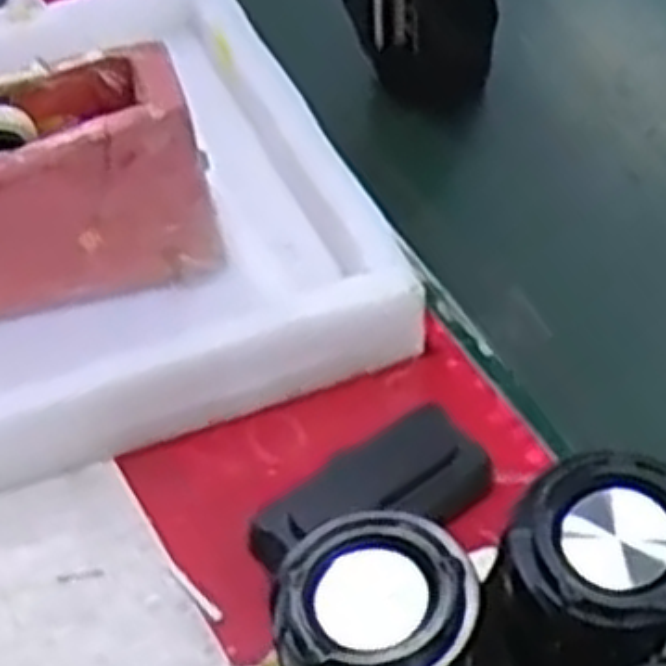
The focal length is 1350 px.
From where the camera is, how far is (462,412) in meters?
0.627

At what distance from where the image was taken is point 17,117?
0.615 metres

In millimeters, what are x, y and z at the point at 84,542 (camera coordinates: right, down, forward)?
(-107, 90, 570)

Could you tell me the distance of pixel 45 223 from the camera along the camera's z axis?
60.5 cm

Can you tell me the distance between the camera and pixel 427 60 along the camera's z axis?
30.35 inches

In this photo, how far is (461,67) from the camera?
77.3 cm

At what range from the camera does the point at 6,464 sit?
0.582 m

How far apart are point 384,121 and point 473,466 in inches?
10.44

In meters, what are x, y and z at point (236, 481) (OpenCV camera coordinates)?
(-0.044, 0.067, 0.610)

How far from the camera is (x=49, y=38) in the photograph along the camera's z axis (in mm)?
776

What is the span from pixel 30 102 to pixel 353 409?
0.203m

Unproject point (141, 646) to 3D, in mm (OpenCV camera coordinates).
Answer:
(-78, 127, 537)

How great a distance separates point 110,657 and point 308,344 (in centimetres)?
16.6

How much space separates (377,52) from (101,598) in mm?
368

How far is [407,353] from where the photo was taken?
0.635m

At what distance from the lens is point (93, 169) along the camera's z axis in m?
0.596
